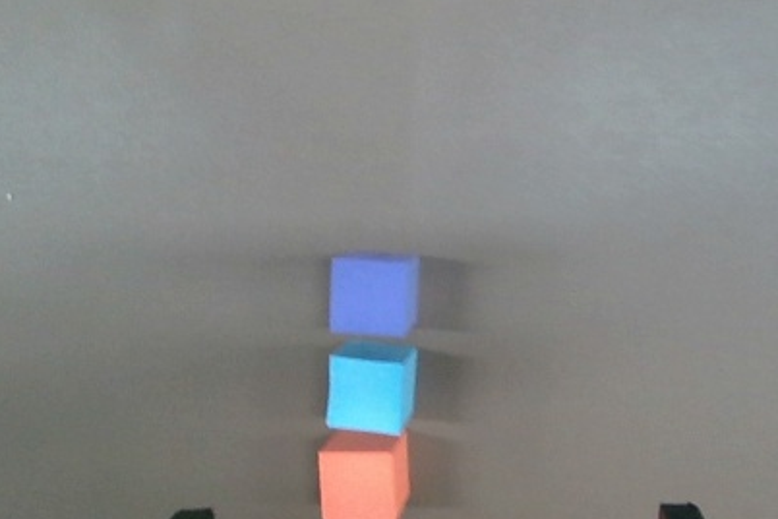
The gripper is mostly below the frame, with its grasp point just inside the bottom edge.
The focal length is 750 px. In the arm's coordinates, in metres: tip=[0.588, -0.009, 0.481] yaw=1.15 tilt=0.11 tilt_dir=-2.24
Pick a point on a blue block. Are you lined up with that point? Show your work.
Blue block: at (374, 289)
Spot straight below the gripper: (532, 263)
Error right in the image ≈ -0.124 m
Error up in the image ≈ -0.014 m
Image right, in the arm's axes = (cos(yaw), sin(yaw)) = (cos(1.15), sin(1.15)) = (0.408, 0.913)
Image up, in the arm's axes = (-sin(yaw), cos(yaw)) = (-0.913, 0.408)
Move = error right × image right + error up × image up = -0.124 × (0.408, 0.913) + (-0.014) × (-0.913, 0.408) = (-0.038, -0.119) m
New position = tip + move = (0.588, -0.009) + (-0.038, -0.119) = (0.550, -0.128) m
Distance to move = √((-0.038)² + (-0.119)²) = 0.125 m
Lined up (within 0.02 m)? 0.125 ≥ 0.02, so no
